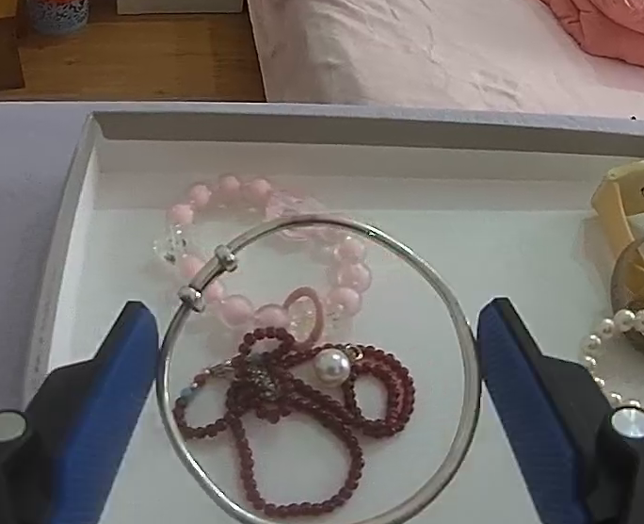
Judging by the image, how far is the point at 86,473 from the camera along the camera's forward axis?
77mm

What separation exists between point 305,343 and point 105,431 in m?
0.119

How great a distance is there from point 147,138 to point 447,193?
142 millimetres

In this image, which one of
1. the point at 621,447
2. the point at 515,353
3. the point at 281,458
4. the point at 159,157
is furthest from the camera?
the point at 159,157

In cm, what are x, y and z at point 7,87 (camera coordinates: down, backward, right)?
(-45.9, -139.5, -88.8)

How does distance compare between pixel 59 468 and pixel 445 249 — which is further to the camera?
pixel 445 249

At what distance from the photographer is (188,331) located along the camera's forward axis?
20.7 cm

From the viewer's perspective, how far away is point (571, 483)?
71 millimetres

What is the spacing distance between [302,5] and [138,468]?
1088 mm

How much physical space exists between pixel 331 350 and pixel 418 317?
45mm

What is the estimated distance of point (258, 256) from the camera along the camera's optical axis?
233mm

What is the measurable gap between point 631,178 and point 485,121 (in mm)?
80

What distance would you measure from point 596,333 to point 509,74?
2.799 ft

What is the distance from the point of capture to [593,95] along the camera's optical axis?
0.974 meters

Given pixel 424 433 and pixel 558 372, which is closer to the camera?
pixel 558 372

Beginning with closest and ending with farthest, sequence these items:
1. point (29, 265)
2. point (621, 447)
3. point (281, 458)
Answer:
point (621, 447), point (281, 458), point (29, 265)

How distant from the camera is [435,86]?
0.890 m

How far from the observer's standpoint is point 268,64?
1314 mm

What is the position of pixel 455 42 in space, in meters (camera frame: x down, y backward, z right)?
(-0.404, -1.007, 0.252)

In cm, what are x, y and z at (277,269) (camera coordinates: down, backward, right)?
(0.3, -23.1, -1.8)

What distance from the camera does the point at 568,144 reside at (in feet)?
0.924

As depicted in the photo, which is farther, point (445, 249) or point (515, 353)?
point (445, 249)

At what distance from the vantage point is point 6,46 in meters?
1.309
